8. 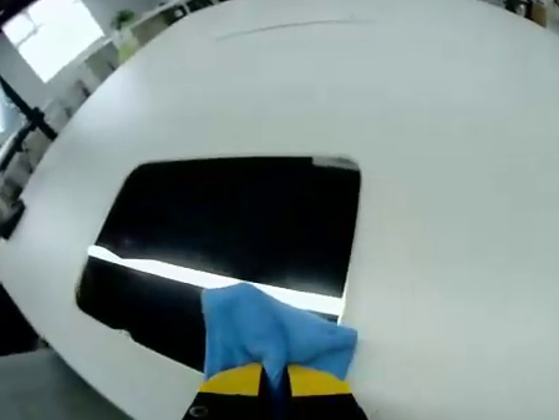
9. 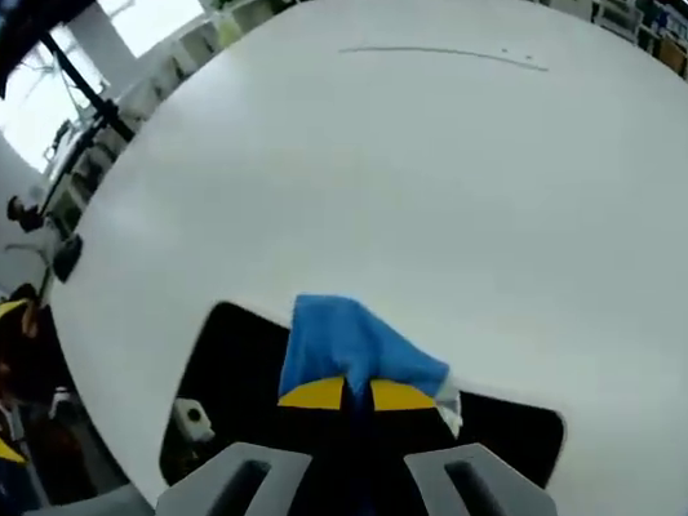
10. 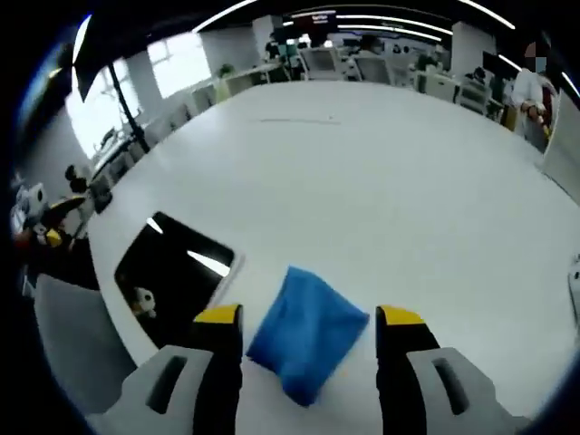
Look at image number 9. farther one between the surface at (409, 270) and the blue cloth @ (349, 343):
the surface at (409, 270)
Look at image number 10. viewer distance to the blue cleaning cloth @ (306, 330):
13.2cm
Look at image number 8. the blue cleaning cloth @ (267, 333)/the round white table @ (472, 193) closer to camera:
the blue cleaning cloth
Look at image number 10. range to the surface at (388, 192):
25.3cm
